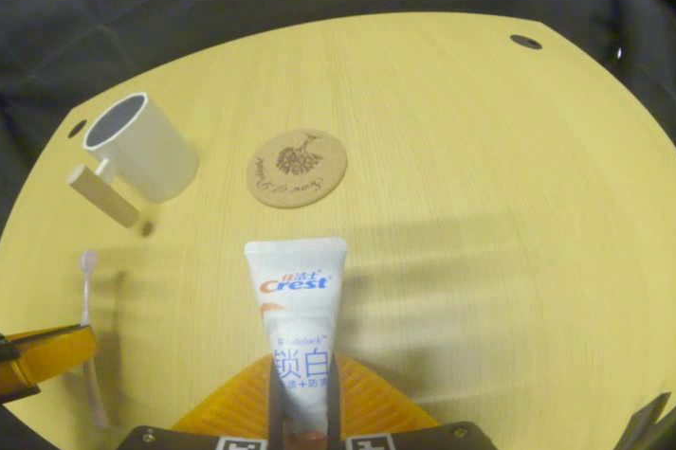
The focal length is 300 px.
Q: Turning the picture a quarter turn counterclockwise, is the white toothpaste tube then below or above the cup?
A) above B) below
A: A)
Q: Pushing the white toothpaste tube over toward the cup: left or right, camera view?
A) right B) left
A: B)
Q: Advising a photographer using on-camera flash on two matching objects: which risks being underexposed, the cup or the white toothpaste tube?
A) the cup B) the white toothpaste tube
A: A)
